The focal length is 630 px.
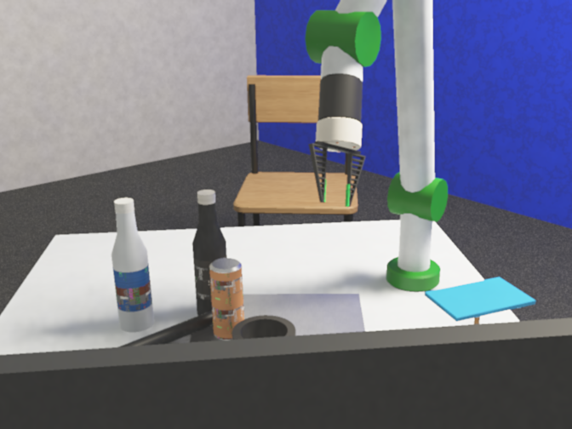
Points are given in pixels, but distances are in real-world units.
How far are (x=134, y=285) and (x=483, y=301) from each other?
22.85 inches

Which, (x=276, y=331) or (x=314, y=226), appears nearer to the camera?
(x=276, y=331)

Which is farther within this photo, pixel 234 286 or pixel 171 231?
pixel 171 231

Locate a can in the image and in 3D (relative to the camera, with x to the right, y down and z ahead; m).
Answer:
[226,296], at (-0.097, 0.135, 1.032)

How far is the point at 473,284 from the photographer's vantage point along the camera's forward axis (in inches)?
41.77

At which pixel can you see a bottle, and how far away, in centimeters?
(206, 248), 108.8 centimeters

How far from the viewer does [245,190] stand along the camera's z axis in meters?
2.353

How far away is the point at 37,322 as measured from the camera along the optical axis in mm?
1141

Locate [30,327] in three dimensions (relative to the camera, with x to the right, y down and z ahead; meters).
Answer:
(-0.450, 0.199, 1.125)

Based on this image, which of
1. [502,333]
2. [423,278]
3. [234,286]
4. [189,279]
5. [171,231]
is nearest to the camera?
[502,333]

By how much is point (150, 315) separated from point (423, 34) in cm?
66.8

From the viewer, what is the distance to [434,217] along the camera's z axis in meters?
1.176

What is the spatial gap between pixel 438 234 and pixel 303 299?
46.3 centimetres

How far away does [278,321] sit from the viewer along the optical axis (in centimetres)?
103.0

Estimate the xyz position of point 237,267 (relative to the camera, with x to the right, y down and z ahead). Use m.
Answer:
(-0.080, 0.087, 1.028)

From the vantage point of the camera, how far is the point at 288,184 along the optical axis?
241.6 cm

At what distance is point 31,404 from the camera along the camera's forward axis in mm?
366

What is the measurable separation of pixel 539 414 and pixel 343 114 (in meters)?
0.604

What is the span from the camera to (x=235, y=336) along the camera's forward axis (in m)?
0.988
